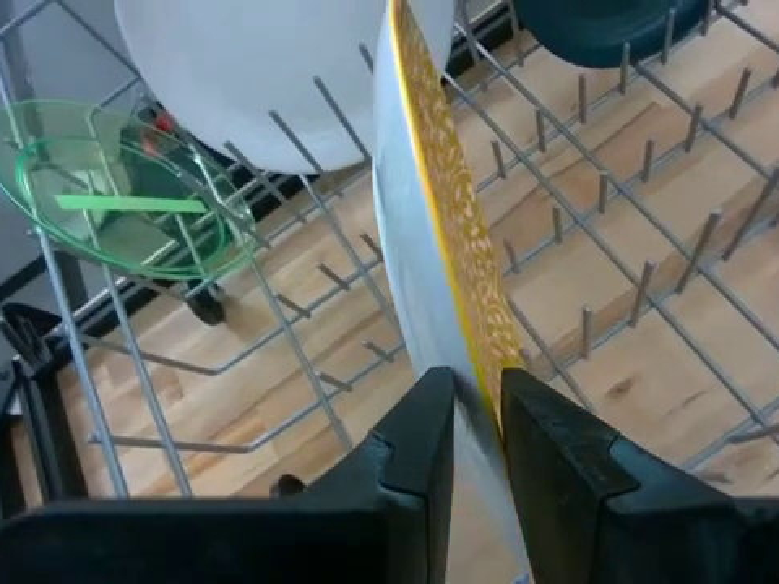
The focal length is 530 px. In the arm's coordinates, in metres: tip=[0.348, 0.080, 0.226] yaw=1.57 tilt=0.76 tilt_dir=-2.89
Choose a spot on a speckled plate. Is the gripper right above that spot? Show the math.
Speckled plate: pixel (442, 258)
Spot straight below the gripper: (478, 388)
Offset right in the picture ≈ -0.004 m
Offset up in the picture ≈ 0.022 m
Picture right, in the arm's axes = (cos(yaw), sin(yaw)) = (cos(1.57), sin(1.57)) = (0.001, 1.000)
Picture up, in the arm's axes = (-sin(yaw), cos(yaw)) = (-1.000, 0.001)
Move = offset right × picture right + offset up × picture up = -0.004 × (0.001, 1.000) + 0.022 × (-1.000, 0.001) = (-0.022, -0.004) m
New position = tip + move = (0.348, 0.080) + (-0.022, -0.004) = (0.326, 0.076) m
Length of the move = √((-0.022)² + (-0.004)²) = 0.022 m
Lined up (within 0.02 m)? 0.022 ≥ 0.02, so no
